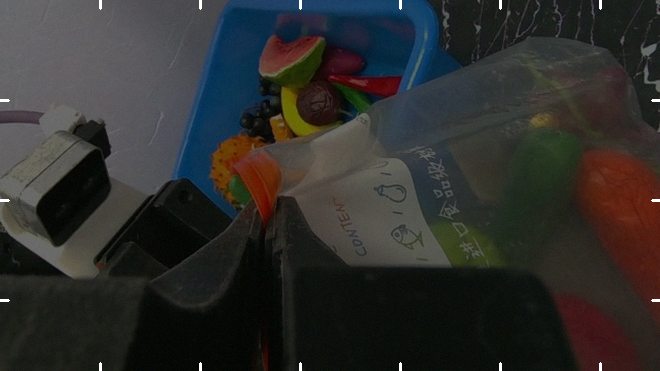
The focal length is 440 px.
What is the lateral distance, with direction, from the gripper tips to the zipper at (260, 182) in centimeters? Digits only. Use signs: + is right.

-0.2

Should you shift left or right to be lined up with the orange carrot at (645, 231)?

right

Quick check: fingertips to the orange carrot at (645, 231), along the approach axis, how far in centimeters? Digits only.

2.9

